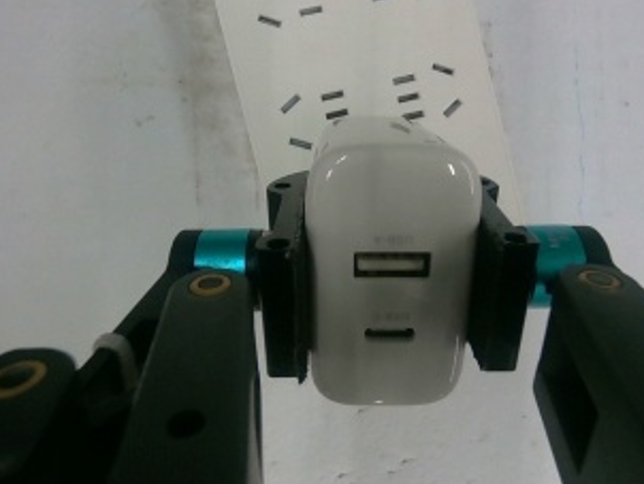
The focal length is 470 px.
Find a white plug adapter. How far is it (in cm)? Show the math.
Position in the image: (393, 182)
Opposite edges: (312, 261), (472, 261)
Apparent size = 472 - 312 = 160 px
Real size ≈ 3.2 cm
Depth = focal length * real size / apparent size = 470 * 3.2 / 160 = 9.4 cm
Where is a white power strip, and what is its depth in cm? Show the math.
Position in the image: (365, 50)
Opposite edges: (242, 101), (493, 101)
Apparent size = 493 - 242 = 251 px
Real size ≈ 8.6 cm
Depth = focal length * real size / apparent size = 470 * 8.6 / 251 = 16.1 cm
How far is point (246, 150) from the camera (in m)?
0.18
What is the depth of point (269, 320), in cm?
8.4
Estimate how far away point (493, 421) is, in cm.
19.2
